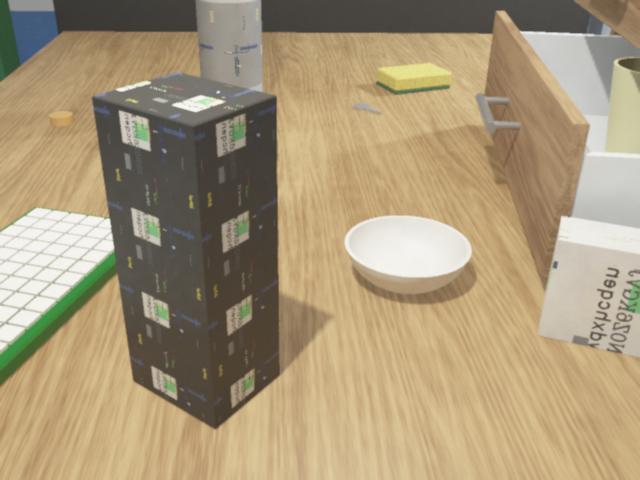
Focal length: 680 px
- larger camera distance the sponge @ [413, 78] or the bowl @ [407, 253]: the sponge
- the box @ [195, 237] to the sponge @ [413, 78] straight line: 78 cm
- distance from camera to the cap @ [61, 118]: 91 cm
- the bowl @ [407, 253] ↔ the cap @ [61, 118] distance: 55 cm
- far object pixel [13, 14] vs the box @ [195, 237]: pixel [13, 14]
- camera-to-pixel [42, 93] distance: 104 cm
